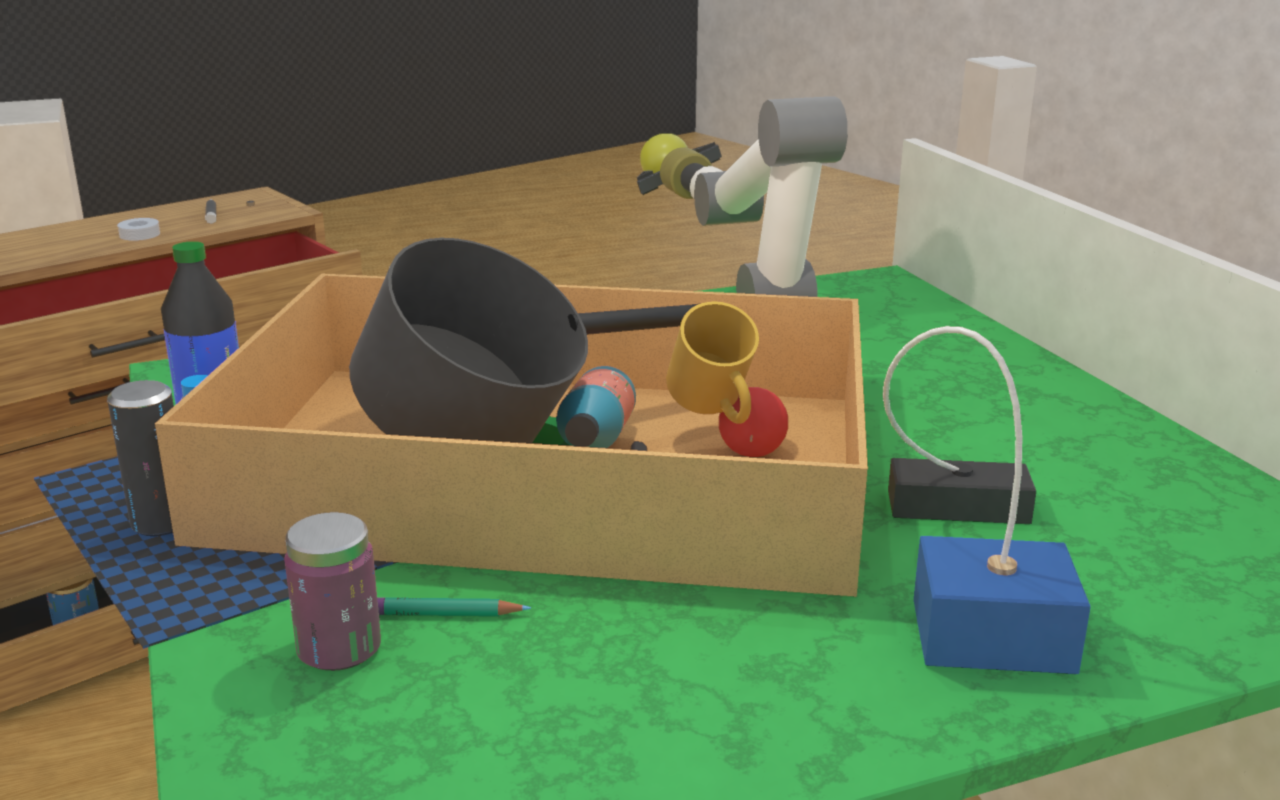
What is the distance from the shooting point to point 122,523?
119.0 cm

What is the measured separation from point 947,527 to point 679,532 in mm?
275

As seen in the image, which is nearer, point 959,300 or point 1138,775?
point 1138,775

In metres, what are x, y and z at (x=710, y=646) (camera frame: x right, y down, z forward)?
(0.056, 0.194, 1.021)

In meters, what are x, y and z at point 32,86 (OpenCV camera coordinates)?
(-1.877, -0.969, 4.005)

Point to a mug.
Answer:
(716, 343)

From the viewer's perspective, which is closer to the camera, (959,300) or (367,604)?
(367,604)

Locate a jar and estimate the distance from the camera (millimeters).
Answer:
(332, 591), 956 millimeters

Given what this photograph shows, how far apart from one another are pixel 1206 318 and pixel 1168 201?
3088 mm

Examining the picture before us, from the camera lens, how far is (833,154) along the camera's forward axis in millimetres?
1365

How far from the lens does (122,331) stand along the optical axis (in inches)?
74.56

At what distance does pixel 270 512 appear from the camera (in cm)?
112.6

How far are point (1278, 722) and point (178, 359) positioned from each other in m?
1.176

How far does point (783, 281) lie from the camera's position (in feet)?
4.806

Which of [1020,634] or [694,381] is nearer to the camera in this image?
[1020,634]

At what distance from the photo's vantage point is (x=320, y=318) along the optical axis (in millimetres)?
1454

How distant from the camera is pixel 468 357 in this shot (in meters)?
1.319

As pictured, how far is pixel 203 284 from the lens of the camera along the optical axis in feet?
4.203

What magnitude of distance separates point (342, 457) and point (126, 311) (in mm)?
954
